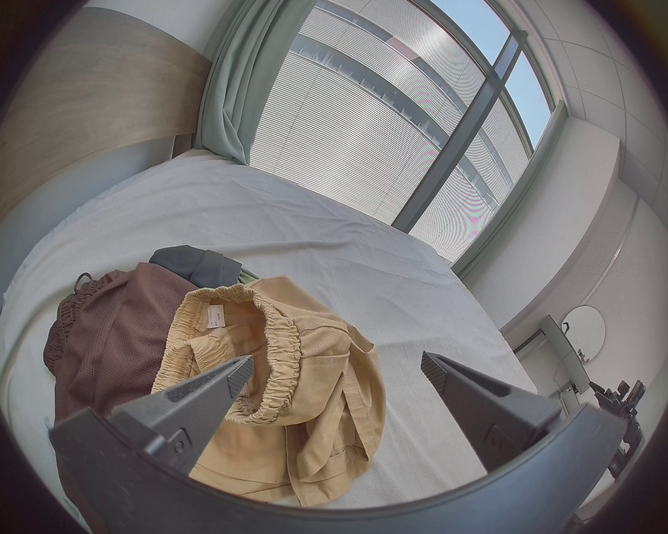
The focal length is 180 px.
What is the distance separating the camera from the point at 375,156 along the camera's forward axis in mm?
1097

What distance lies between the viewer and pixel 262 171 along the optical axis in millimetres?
908

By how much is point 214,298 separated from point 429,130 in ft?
5.21

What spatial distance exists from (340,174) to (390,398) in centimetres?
121.3

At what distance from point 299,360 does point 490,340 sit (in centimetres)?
100.1

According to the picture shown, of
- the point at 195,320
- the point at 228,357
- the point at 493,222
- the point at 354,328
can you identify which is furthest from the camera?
the point at 493,222

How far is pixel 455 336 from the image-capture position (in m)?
0.54

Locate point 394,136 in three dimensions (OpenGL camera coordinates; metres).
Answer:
(0.414, 0.889, -1.022)

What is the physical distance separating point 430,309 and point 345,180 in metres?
0.98

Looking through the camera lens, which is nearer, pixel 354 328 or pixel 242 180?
pixel 354 328

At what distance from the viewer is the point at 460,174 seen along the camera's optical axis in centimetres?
120.3

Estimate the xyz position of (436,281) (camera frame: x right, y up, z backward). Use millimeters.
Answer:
(540, -71, -872)

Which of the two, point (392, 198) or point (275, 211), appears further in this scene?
point (392, 198)

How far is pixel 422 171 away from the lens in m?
1.25

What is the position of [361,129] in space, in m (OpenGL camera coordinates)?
(0.176, 0.865, -0.954)

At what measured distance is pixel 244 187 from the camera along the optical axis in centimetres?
62.8

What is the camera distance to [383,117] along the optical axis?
36.28 inches

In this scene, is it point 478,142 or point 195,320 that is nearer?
point 195,320

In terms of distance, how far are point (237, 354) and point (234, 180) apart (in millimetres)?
712

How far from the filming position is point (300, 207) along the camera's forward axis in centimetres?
72.6

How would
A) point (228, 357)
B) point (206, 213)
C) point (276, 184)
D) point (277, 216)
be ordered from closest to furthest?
1. point (228, 357)
2. point (206, 213)
3. point (277, 216)
4. point (276, 184)

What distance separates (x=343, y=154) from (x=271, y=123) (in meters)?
0.48

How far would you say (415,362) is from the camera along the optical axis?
1.199 ft
